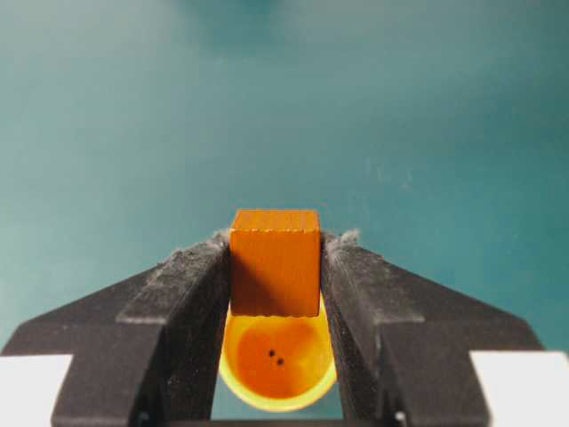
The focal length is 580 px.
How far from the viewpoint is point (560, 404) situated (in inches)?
3.01

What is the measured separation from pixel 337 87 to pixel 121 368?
341 mm

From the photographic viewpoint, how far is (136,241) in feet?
1.148

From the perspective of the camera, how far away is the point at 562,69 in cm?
40.7

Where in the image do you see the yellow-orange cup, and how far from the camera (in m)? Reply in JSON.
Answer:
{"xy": [277, 361], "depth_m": 0.324}

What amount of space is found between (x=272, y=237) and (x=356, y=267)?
0.024 metres

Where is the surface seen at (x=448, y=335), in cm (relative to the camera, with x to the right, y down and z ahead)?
(2.5, 1.7, 8.5)

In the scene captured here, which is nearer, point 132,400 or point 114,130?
point 132,400

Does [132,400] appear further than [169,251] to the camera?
No

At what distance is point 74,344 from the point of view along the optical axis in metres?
0.082

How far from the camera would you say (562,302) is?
344mm

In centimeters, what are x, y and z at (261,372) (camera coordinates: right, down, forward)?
(-1.0, 8.2, 31.4)

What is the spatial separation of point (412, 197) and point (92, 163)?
0.670 ft

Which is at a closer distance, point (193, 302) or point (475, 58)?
point (193, 302)

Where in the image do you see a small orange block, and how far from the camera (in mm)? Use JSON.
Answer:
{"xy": [276, 263], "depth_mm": 140}

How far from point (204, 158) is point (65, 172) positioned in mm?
88

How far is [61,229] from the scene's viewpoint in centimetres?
35.1

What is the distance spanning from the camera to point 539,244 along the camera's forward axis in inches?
14.08

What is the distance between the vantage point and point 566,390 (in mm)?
77
